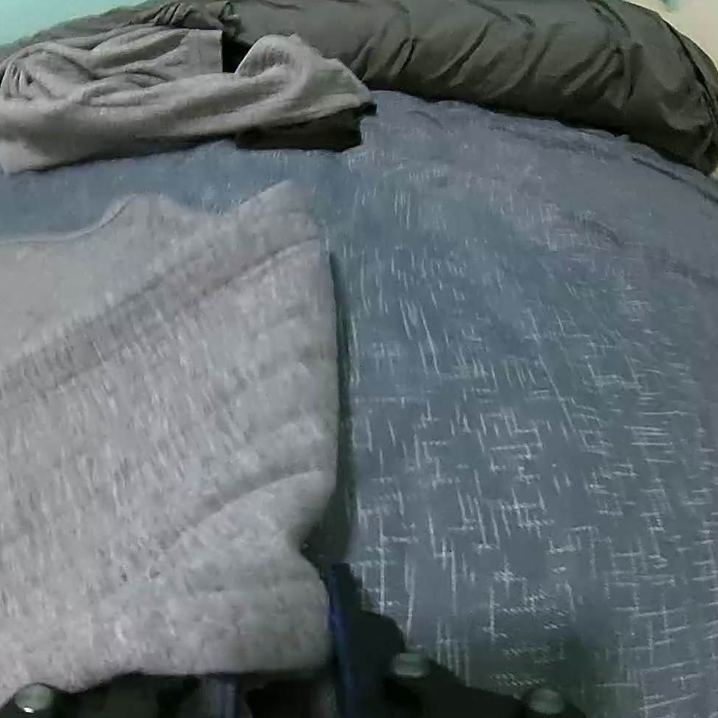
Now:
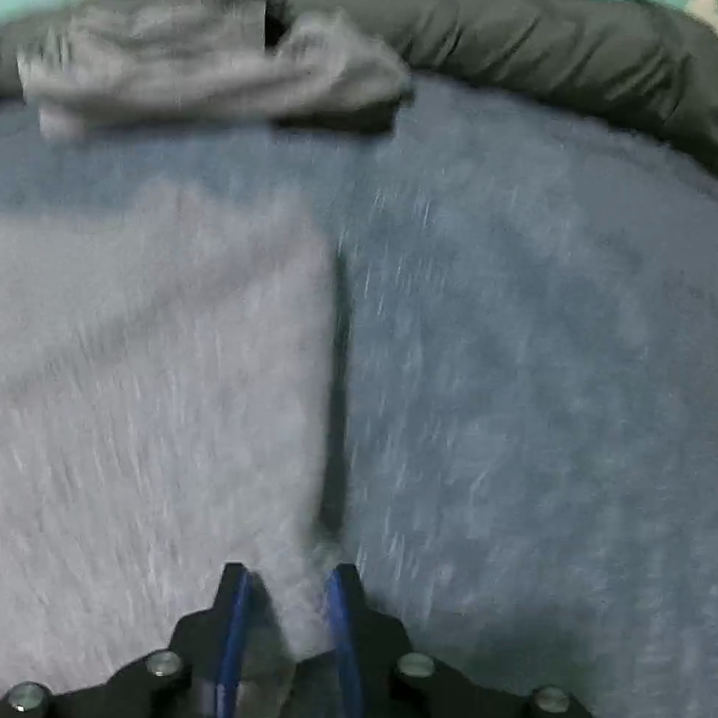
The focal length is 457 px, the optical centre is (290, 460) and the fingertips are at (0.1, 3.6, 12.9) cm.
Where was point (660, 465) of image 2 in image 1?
[690, 431]
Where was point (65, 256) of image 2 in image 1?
[33, 273]
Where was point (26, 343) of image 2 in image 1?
out of view
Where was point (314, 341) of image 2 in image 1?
[319, 332]
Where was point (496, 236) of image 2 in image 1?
[484, 227]
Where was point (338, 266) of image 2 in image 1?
[331, 262]
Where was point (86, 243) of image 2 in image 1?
[52, 261]
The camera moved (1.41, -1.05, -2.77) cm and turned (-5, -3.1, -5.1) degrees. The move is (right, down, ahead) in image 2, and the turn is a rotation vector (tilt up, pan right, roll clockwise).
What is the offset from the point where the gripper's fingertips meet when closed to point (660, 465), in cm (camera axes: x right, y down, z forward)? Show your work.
Match in image 1: (690, 431)
Lens distortion: too large to triangulate
Depth by eye: about 16.4 cm
Right of the camera: about 17.5 cm
Down from the camera: about 0.2 cm
Offset = (right, down, depth) - fingertips = (17.5, 0.2, 16.4) - (0.1, 3.6, 12.9) = (17.4, -3.4, 3.5) cm
Is that point where the fingertips would close? no
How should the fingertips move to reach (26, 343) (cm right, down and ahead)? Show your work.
Match in image 1: out of view, so can't triangulate
Depth by eye: about 19.7 cm
Right of the camera: about -13.4 cm
Down from the camera: about -5.9 cm
Offset = (right, down, depth) - fingertips = (-13.4, -5.9, 19.7) - (0.1, 3.6, 12.9) = (-13.5, -9.5, 6.8) cm
Is that point where the fingertips would close? no
